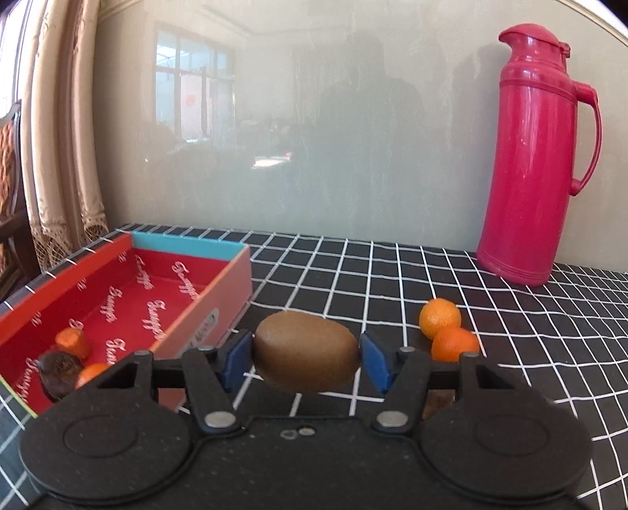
Give your best guess for how wide the mottled brownish fruit seen at column 304, row 353 is.
1. 46 mm 2. 10 mm 3. 28 mm 4. 17 mm
Answer: 1. 46 mm
Which would the camera see as farther away: the mottled brownish fruit seen at column 304, row 353 or the red box?
1. the mottled brownish fruit 2. the red box
Answer: 2. the red box
How far is the red box seen at column 164, row 294 from the tall pink thermos jug seen at column 533, row 184?
1. 290 mm 2. 467 mm
Answer: 2. 467 mm
